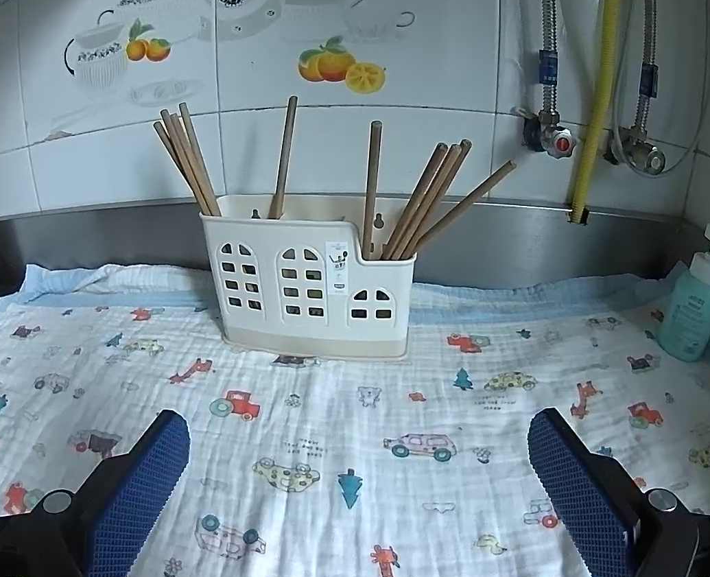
> From where the camera stands, is the spot at pixel <553, 307> or the spot at pixel <599, 461> closer? Use a full sentence.
For the spot at pixel <553, 307> versus the spot at pixel <599, 461>, closer to the camera is the spot at pixel <599, 461>.
> which one is more distant the spot at pixel <370, 84> or the spot at pixel <293, 402>
Use a full sentence.
Between the spot at pixel <370, 84> and the spot at pixel <293, 402>, the object deeper in the scene is the spot at pixel <370, 84>.
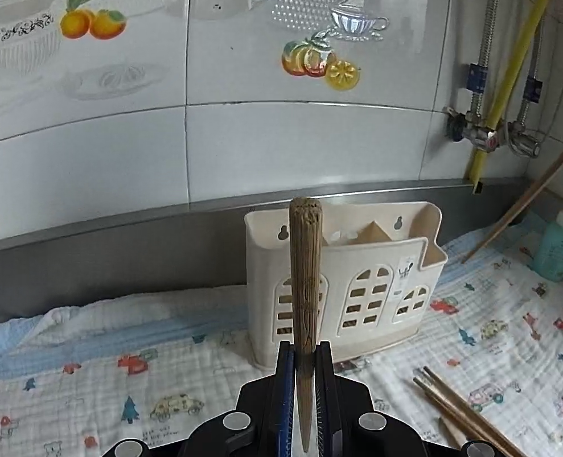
> From where the camera stands, is the spot at pixel <429, 172> or the spot at pixel <247, 61> closer? Use a full sentence.
For the spot at pixel <429, 172> versus the spot at pixel <247, 61>, closer to the camera is the spot at pixel <247, 61>.
> which one is more distant the spot at pixel <98, 368> or the spot at pixel <538, 143>
Use a full sentence.
Between the spot at pixel <98, 368> and the spot at pixel <538, 143>, the object deeper in the scene is the spot at pixel <538, 143>.
